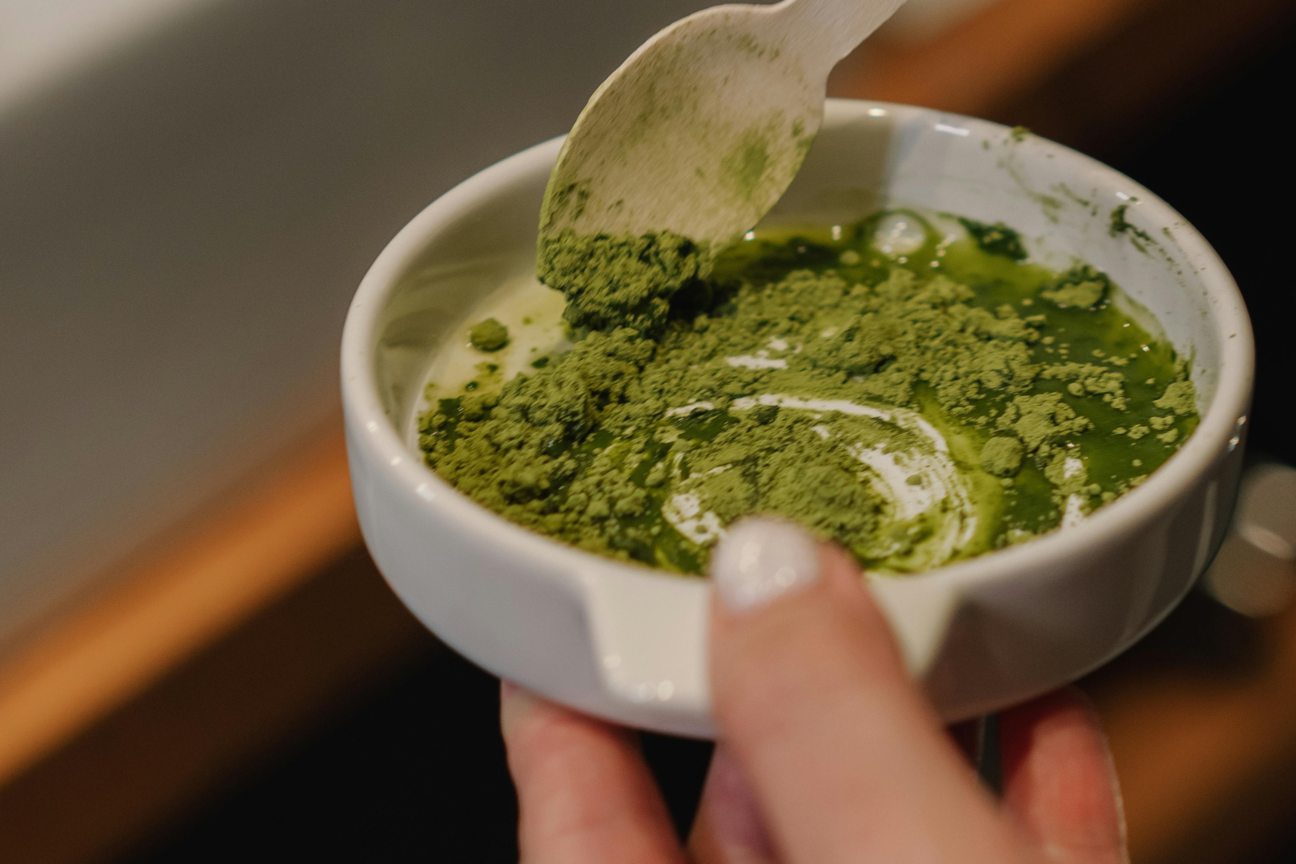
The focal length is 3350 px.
| the white ceramic bowl at 936,612 longest dimension (centimeters) | 9.5 |
